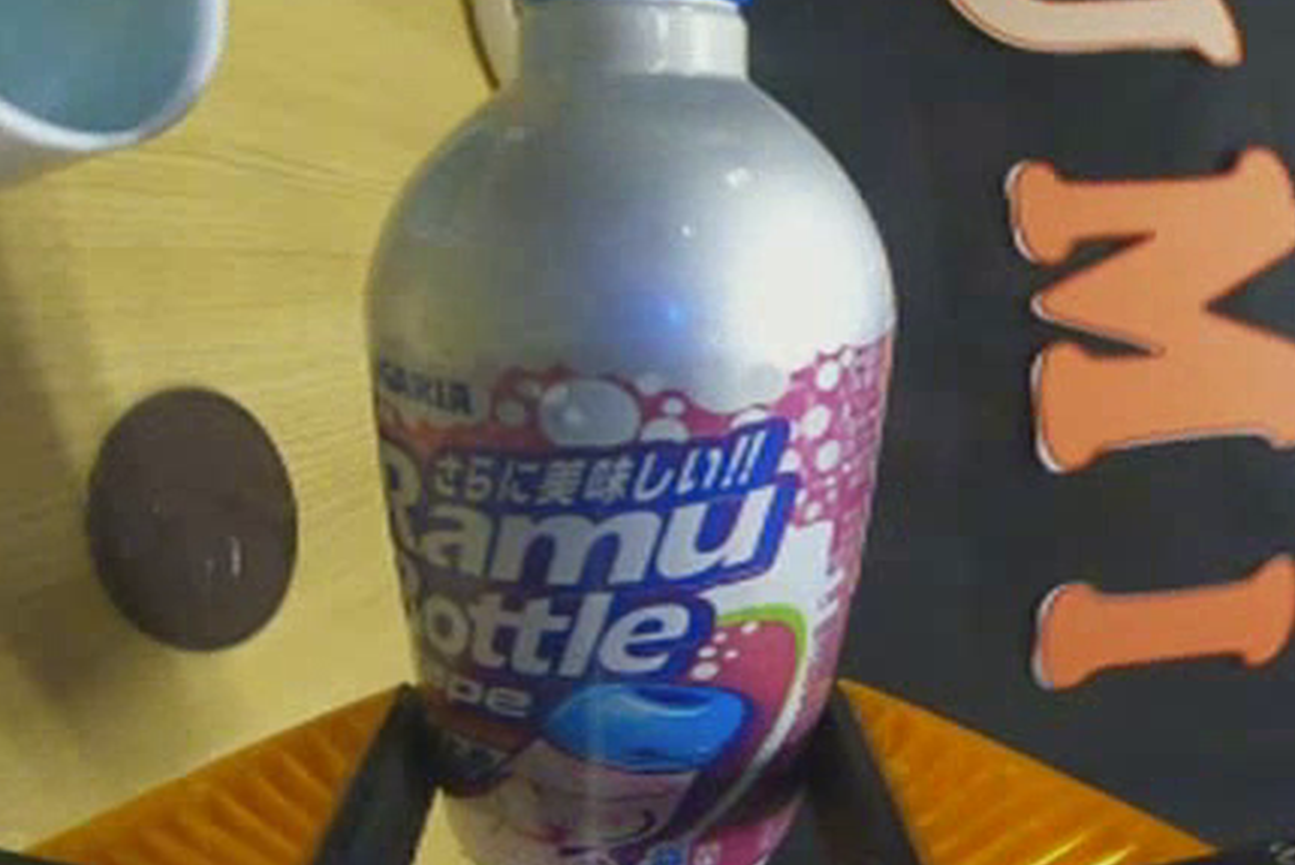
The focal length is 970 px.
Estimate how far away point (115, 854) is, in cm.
8.5
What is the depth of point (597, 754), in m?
0.11
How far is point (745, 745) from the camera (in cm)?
11.4
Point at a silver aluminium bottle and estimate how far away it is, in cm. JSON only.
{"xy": [633, 278], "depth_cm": 9.3}
